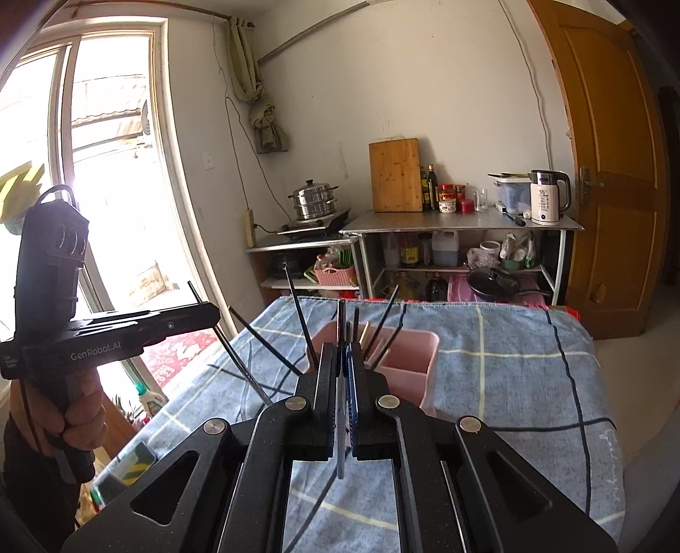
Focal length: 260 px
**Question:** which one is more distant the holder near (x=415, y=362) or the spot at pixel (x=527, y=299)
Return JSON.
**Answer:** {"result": "spot at pixel (x=527, y=299)"}

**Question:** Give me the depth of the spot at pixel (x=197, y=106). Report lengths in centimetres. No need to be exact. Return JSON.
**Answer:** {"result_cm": 106}

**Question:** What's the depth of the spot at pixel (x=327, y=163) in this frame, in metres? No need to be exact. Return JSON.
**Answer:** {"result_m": 1.58}

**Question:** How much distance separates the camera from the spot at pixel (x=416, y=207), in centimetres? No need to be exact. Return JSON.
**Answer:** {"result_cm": 141}

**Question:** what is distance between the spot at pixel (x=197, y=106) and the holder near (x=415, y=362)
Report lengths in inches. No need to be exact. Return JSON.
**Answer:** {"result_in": 63}

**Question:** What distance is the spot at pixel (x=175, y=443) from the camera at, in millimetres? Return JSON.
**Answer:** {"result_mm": 320}

